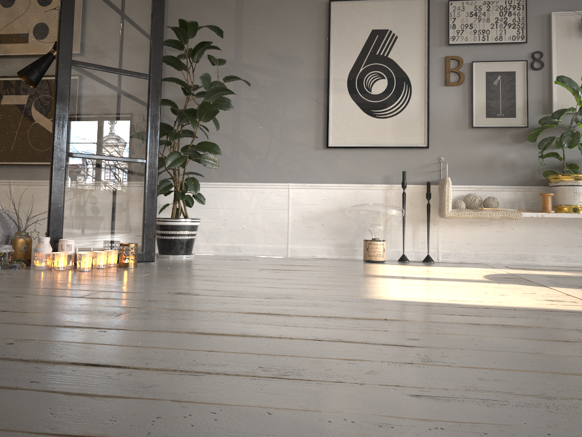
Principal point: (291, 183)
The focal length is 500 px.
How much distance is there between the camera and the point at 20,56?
453 cm

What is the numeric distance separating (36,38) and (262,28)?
2064 mm

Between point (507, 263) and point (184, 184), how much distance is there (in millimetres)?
2544

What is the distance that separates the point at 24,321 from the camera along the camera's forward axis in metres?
1.44

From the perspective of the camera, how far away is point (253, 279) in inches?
99.6

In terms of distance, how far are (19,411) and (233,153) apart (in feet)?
11.4

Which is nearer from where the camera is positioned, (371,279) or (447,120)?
(371,279)

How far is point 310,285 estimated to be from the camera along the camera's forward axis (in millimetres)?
2346

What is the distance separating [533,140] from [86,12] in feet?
10.7

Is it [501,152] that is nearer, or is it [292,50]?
[501,152]

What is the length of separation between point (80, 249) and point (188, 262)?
70 centimetres

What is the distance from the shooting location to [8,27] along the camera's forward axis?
180 inches

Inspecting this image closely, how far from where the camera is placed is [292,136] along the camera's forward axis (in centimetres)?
415

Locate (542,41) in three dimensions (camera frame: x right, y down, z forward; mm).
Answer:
(1963, -1114, 3924)

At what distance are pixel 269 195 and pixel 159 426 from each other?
341 cm

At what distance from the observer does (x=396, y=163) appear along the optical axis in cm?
402

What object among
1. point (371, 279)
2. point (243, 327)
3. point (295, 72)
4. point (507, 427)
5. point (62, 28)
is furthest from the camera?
point (295, 72)

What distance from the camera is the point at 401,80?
4.04 metres

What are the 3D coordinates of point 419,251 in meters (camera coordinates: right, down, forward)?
(1.00, 0.52, 3.93)

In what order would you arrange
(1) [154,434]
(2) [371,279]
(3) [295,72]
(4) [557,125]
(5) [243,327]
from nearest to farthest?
(1) [154,434], (5) [243,327], (2) [371,279], (4) [557,125], (3) [295,72]

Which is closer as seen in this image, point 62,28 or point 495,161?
point 62,28

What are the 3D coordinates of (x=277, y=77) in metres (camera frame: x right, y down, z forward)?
(-0.11, -0.89, 4.21)

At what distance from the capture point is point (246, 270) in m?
2.96
